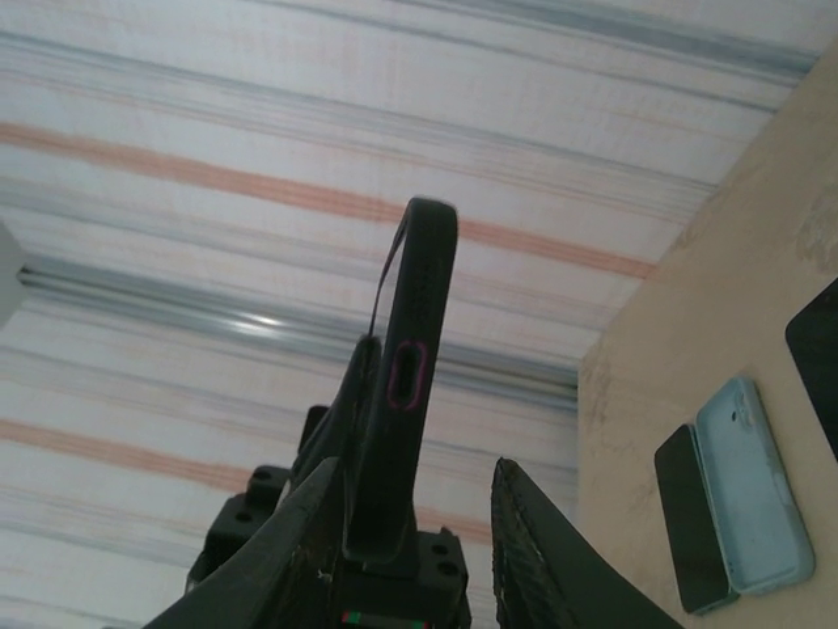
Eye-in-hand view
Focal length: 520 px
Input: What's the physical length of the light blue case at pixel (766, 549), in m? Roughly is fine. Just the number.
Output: 0.15
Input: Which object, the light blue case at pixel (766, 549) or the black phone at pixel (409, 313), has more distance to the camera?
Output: light blue case
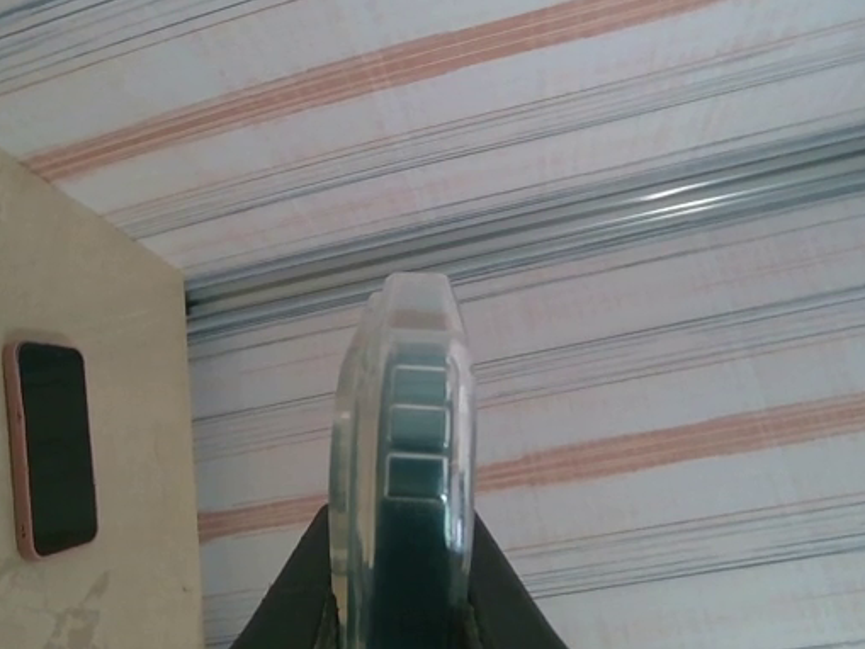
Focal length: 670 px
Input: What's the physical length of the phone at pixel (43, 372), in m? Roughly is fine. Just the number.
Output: 0.15
